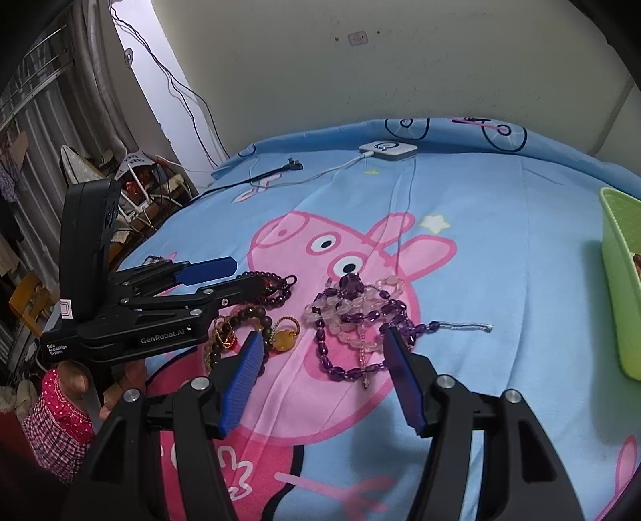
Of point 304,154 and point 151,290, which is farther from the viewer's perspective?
point 304,154

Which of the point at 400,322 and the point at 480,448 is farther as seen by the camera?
the point at 400,322

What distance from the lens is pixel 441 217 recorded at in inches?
8.14

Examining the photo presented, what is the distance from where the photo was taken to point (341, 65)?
313 mm

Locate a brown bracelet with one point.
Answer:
(637,263)

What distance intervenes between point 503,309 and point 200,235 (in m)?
0.393

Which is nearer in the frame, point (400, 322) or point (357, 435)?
point (357, 435)

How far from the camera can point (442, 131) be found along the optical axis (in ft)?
0.937

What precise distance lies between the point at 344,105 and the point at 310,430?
480 mm

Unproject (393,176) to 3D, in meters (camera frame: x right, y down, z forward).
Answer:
(0.091, -0.124, 0.290)

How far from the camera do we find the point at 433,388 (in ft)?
0.233

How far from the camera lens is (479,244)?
0.169 metres

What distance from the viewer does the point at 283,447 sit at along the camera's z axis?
4.54 inches

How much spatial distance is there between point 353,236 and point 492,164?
22.0 centimetres

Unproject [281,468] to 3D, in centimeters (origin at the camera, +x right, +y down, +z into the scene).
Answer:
(-2.3, 11.0, 10.6)

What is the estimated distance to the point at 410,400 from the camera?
7.5cm

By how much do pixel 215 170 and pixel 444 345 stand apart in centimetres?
72.6

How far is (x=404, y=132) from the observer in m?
0.331
